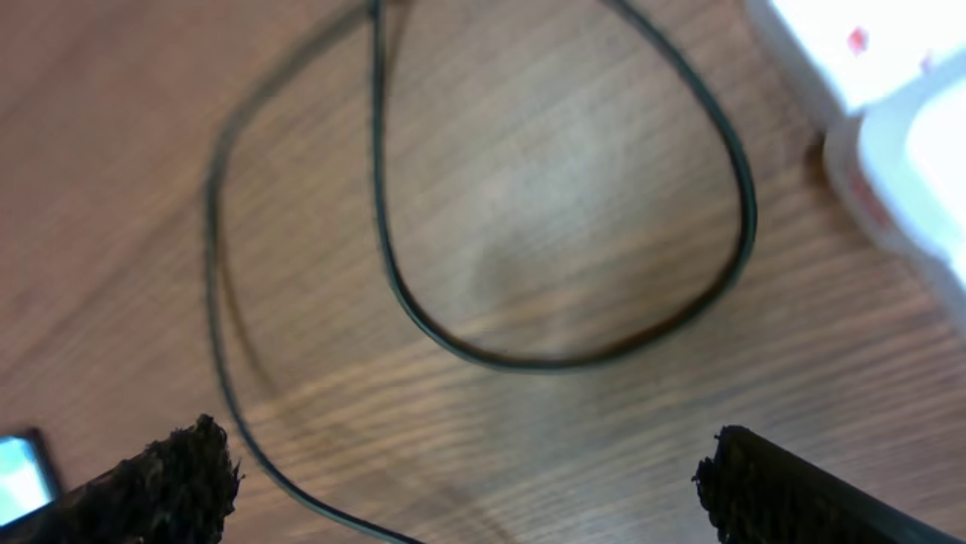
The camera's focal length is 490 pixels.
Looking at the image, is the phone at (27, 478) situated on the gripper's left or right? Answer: Left.
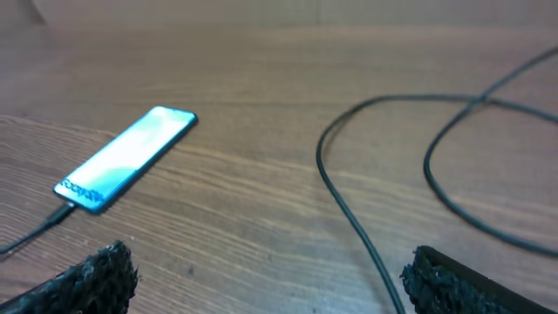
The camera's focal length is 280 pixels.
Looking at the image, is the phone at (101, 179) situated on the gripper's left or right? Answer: Left.
